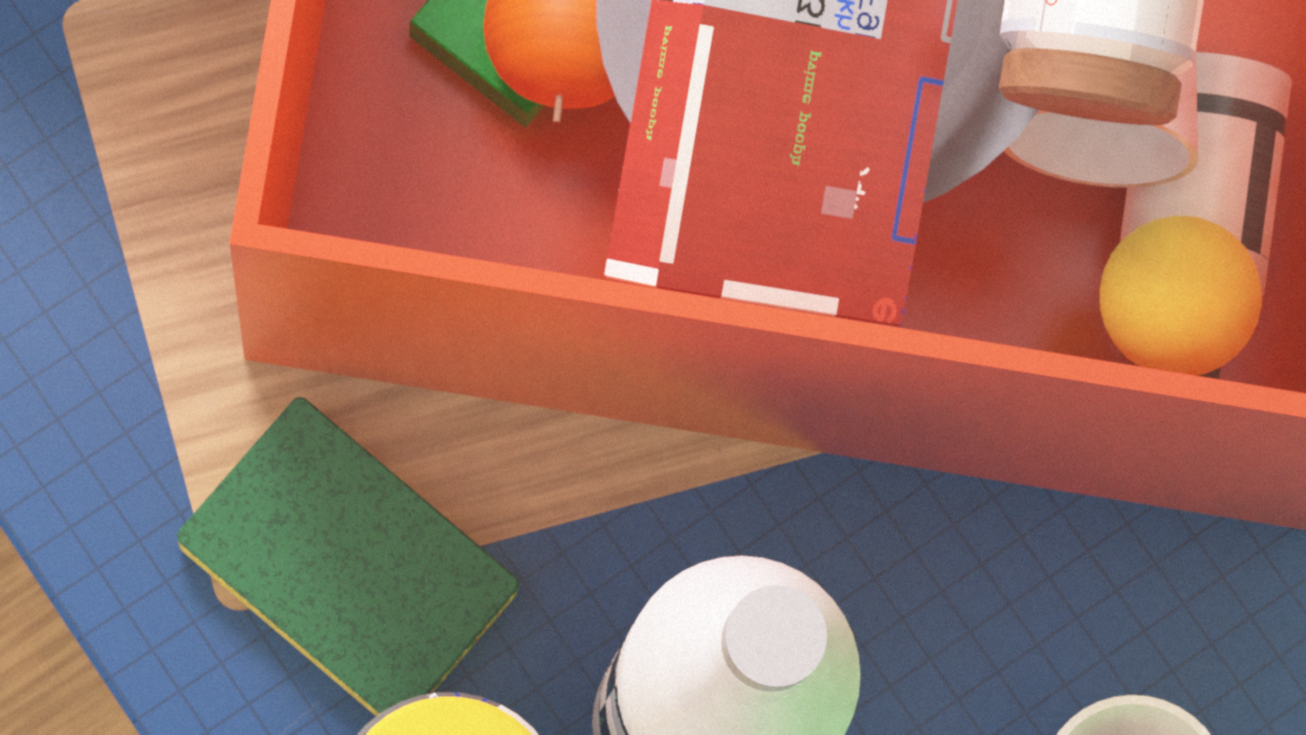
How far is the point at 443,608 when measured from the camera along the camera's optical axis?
1.604 metres

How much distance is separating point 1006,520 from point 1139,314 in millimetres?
120

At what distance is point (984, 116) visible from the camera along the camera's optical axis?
1.543 metres

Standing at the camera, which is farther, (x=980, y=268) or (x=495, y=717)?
(x=980, y=268)

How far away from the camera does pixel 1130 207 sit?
1635 millimetres

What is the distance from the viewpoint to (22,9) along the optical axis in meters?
1.657

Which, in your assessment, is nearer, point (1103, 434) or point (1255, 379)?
point (1103, 434)

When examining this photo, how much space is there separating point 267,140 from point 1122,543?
0.392m

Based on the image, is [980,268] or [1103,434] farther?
[980,268]

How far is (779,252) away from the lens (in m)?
1.481

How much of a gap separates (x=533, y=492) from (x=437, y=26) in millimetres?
173

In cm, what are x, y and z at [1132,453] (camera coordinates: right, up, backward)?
(16.5, -3.0, -155.3)

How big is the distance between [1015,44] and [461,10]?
0.790 ft

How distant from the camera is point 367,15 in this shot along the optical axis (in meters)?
1.662

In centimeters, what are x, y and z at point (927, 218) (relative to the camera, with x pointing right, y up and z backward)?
(10.1, 5.5, -166.3)

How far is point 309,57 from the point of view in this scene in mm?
1600

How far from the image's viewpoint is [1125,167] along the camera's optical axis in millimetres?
1626
